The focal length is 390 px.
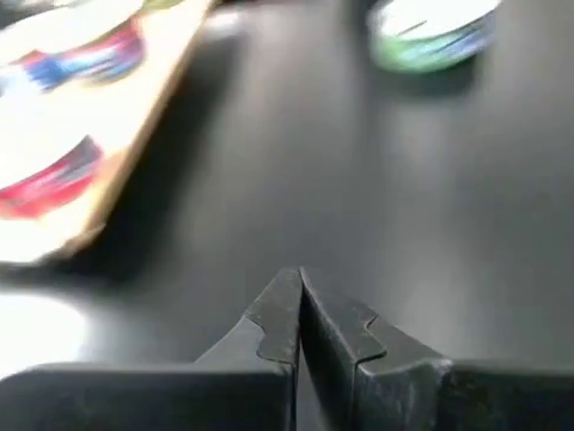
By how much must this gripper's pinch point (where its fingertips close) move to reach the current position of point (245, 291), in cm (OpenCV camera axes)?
(-3.0, 2.7, 12.8)

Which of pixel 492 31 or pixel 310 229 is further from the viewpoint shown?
pixel 492 31

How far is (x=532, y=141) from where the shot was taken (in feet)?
0.82

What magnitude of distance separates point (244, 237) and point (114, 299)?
0.10 meters

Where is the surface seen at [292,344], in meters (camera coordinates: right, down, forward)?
(0.001, 0.021, 0.064)

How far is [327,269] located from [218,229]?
0.09 meters

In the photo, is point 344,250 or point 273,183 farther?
point 273,183

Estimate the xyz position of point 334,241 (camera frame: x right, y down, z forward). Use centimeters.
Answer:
(2.9, 1.6, 24.3)

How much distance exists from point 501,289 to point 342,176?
11.9 cm

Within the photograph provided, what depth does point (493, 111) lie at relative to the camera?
0.27 meters

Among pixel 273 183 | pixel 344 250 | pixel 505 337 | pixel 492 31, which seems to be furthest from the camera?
pixel 492 31

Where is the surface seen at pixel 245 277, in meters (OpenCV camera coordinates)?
(-0.026, 0.039, 0.244)

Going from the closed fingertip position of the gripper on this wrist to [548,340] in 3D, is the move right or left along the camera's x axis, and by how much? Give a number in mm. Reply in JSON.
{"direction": "right", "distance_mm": 116}

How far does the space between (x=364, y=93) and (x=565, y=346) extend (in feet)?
0.72

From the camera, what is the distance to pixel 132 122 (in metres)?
0.30

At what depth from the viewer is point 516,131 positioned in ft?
0.85

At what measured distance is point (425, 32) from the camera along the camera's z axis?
294 millimetres

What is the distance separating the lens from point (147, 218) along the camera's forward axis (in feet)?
0.98

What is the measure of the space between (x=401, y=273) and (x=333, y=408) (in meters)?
0.16

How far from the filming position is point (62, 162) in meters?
0.24

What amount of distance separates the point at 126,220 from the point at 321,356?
0.26 metres

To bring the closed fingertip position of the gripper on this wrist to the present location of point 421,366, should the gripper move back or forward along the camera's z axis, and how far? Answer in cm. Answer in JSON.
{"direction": "back", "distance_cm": 6.7}

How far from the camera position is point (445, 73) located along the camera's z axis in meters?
0.31

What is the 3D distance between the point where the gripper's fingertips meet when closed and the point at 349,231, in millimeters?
140

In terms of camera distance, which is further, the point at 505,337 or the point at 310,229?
the point at 310,229

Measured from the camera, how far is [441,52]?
0.977ft

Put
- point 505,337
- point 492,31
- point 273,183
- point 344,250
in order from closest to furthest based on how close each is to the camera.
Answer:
point 505,337
point 344,250
point 273,183
point 492,31
